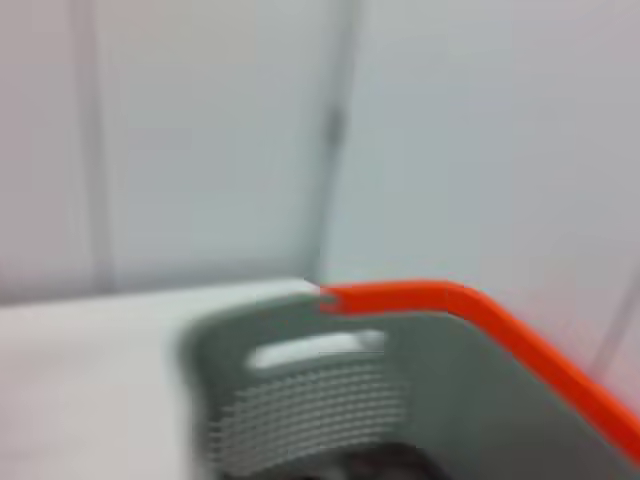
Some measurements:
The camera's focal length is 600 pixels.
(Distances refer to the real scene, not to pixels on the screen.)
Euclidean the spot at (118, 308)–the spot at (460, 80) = 16.4 inches
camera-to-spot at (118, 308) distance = 25.6 inches
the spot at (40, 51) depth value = 21.4 inches
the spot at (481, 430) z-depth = 18.7 inches
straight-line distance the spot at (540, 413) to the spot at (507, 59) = 10.1 inches
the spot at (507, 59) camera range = 17.9 inches
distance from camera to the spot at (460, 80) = 19.6 inches
